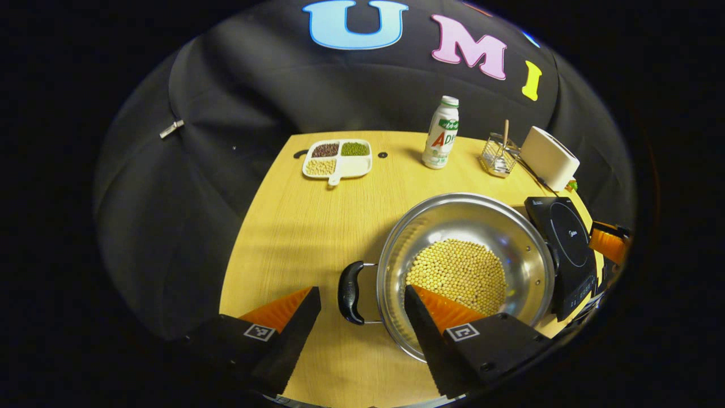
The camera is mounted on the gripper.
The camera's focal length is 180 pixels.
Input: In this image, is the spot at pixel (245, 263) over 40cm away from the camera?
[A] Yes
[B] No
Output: B
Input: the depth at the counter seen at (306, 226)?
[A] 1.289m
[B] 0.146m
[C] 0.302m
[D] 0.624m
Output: C
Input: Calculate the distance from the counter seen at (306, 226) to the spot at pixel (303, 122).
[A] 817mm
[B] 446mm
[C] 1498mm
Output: B
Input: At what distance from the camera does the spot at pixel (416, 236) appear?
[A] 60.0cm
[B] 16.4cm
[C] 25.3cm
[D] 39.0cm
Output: C
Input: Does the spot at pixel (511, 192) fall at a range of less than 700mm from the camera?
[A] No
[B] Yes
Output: B
